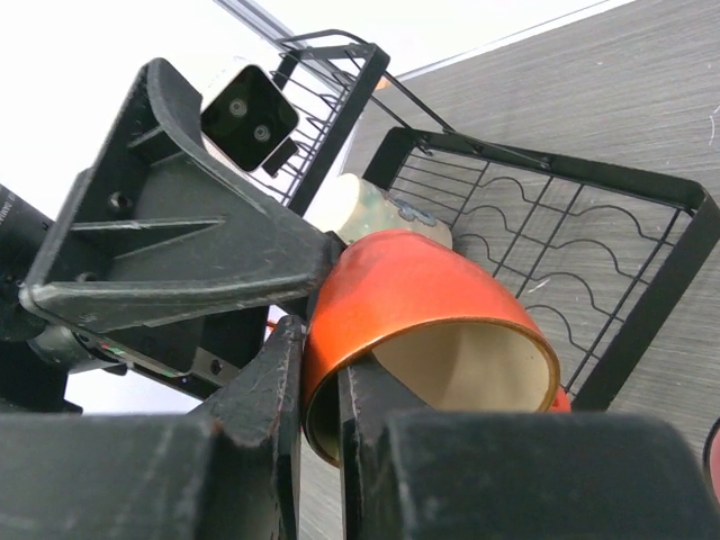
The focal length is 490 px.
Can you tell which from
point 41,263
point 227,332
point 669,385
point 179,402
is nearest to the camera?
point 41,263

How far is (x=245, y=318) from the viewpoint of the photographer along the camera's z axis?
20.9 centimetres

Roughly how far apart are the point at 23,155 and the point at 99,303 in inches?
26.11

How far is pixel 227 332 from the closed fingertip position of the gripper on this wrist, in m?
0.070

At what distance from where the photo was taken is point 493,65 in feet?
2.184

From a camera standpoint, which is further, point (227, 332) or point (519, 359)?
point (227, 332)

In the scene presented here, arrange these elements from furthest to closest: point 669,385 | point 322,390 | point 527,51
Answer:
point 527,51, point 669,385, point 322,390

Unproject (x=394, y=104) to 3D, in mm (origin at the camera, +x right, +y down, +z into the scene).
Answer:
(56, -274, 811)

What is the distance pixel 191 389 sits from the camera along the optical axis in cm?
17.9

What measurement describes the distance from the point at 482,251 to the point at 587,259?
0.380 ft

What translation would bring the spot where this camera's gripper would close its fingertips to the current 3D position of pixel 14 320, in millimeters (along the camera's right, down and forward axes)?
(-141, 2, 55)

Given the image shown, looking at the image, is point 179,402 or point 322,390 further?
point 179,402

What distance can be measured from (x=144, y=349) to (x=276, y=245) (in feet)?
0.230

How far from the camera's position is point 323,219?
1.667 ft

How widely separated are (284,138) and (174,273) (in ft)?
0.471

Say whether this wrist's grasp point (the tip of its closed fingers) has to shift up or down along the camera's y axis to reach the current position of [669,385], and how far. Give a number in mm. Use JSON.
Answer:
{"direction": "down", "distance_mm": 68}

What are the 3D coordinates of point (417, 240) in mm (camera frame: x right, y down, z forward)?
(16, -8, 138)

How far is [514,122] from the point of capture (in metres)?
0.599

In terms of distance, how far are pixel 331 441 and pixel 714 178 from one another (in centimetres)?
43.5

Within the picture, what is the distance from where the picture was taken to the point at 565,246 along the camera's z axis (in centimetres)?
46.4

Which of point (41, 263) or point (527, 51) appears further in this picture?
point (527, 51)

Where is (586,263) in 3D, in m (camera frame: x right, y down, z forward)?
(0.200, -0.005, 0.442)

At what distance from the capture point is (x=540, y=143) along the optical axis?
55.8 centimetres

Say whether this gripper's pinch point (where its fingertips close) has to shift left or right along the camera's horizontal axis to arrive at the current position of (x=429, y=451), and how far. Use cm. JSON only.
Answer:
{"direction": "right", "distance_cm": 1.6}

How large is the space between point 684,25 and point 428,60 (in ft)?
1.229

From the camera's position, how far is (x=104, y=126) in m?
0.690

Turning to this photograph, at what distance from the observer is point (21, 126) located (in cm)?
62.9
